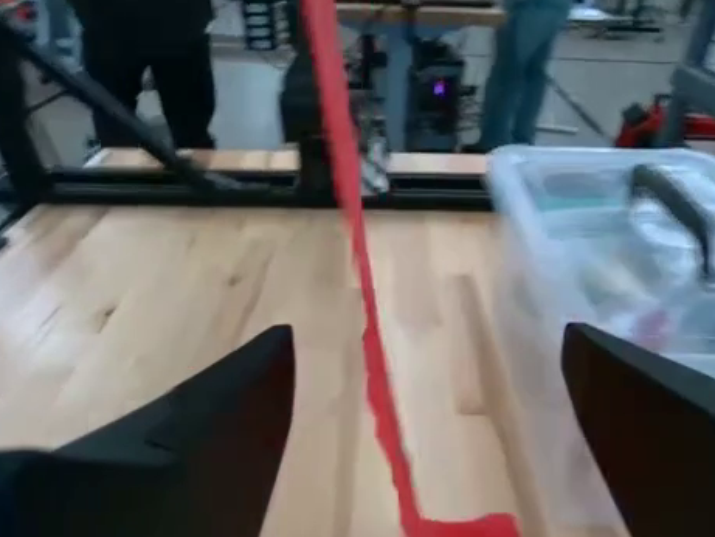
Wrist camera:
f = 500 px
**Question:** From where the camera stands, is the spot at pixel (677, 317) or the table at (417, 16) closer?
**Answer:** spot at pixel (677, 317)

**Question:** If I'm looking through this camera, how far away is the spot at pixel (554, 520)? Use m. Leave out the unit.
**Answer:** 0.303

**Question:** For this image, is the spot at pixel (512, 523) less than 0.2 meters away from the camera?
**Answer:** no

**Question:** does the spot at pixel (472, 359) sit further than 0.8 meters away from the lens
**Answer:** no

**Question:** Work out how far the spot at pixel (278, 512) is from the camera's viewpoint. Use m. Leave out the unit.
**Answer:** 0.312

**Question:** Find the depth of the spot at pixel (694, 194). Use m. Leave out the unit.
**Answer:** 0.342

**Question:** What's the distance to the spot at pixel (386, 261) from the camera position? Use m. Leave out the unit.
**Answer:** 0.548

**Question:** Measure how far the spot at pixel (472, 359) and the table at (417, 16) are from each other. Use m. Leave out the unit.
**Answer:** 1.841

